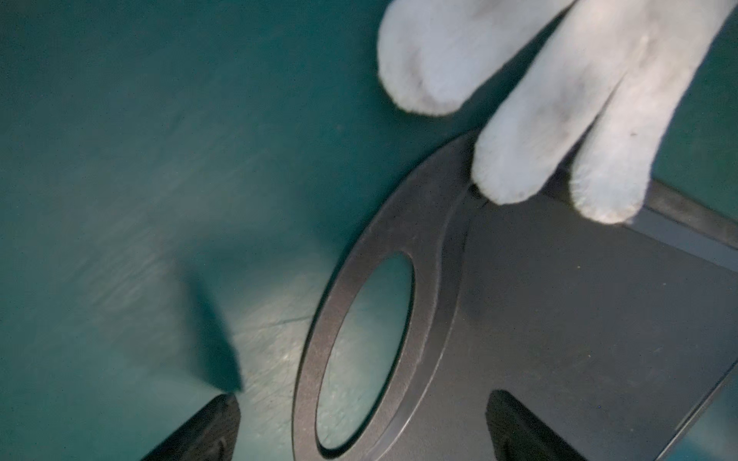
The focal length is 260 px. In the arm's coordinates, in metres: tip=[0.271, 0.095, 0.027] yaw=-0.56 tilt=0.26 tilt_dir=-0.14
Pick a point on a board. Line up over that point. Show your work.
Board: at (559, 319)
Spot straight below the gripper: (358, 365)
Gap right in the picture ≈ 0.098 m
Gap up in the picture ≈ 0.006 m
Picture right, in the arm's axes = (cos(yaw), sin(yaw)) = (cos(-0.56), sin(-0.56)) = (0.847, -0.531)
Picture up, in the arm's axes = (-sin(yaw), cos(yaw)) = (0.531, 0.847)
Move = gap right * picture right + gap up * picture up = 0.098 * (0.847, -0.531) + 0.006 * (0.531, 0.847) = (0.086, -0.047) m
Target = tip + move = (0.271, 0.095) + (0.086, -0.047) = (0.357, 0.048) m
Length of the move = sqrt(0.086^2 + (-0.047)^2) = 0.098 m
Already lined up (within 0.02 m)? 0.098 >= 0.02, so no
